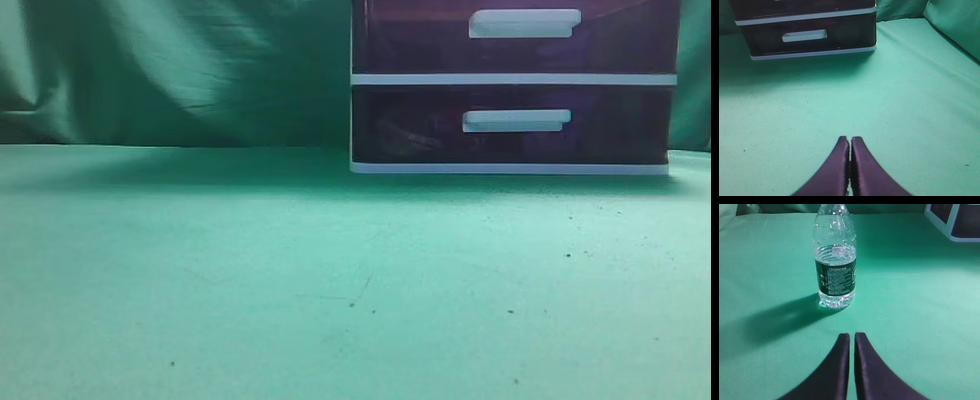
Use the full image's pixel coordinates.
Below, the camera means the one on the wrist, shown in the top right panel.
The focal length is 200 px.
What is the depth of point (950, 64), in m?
0.414
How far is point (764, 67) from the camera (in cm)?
48.9
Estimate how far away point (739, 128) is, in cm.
32.9
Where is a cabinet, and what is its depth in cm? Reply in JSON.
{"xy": [812, 51], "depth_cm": 49.8}
